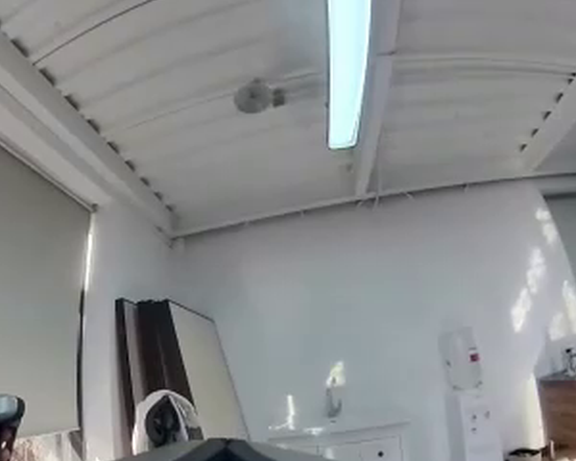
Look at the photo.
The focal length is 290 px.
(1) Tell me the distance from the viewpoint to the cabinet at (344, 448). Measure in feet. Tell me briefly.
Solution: Looks like 5.7 ft.
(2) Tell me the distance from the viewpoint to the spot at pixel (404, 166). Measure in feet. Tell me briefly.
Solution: Looks like 9.9 ft.
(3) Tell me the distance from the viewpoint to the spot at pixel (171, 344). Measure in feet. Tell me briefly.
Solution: Looks like 5.7 ft.
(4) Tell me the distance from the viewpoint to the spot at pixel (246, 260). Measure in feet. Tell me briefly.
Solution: Looks like 9.8 ft.
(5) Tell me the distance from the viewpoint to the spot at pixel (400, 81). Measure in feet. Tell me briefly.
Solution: Looks like 6.8 ft.
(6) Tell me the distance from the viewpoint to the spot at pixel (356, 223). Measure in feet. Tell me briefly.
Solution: Looks like 10.0 ft.
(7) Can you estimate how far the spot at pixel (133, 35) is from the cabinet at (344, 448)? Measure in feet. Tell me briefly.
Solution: Looks like 9.8 ft.
